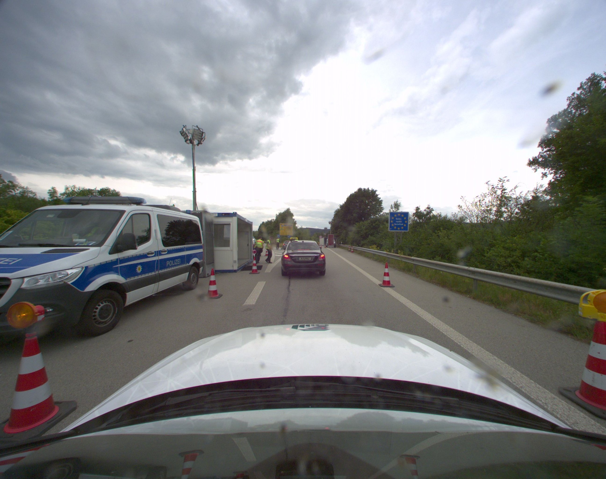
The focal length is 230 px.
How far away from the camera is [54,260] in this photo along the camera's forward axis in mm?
3240

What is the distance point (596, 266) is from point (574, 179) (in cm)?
441

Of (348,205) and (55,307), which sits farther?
(348,205)

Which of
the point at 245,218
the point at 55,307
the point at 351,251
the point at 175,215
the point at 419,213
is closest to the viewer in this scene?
the point at 55,307

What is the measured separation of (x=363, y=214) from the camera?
149ft

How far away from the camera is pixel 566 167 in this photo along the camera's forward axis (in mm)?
8483

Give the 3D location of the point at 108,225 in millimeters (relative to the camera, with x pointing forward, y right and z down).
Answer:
(5236, -4589, -300)

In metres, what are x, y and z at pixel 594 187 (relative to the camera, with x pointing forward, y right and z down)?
(8.82, 11.16, -1.93)

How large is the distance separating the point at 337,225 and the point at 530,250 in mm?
56911

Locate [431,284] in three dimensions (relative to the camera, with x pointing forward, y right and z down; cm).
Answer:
(762, 419, 154)

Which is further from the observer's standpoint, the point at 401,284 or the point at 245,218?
the point at 245,218

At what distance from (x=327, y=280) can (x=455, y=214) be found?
1373 cm

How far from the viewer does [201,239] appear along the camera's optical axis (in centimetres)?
764

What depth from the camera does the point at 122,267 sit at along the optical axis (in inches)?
162

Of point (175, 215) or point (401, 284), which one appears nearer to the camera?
point (175, 215)

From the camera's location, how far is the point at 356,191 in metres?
46.3

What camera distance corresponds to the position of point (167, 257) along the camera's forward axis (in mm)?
5563

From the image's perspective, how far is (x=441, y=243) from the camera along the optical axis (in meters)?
12.6

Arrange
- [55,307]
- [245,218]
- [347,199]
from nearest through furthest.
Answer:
[55,307]
[245,218]
[347,199]

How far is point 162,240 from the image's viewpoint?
5.39 meters

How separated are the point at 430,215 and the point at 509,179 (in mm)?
5926

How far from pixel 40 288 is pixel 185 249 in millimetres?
3440

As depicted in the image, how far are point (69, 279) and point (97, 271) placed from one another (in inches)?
12.7
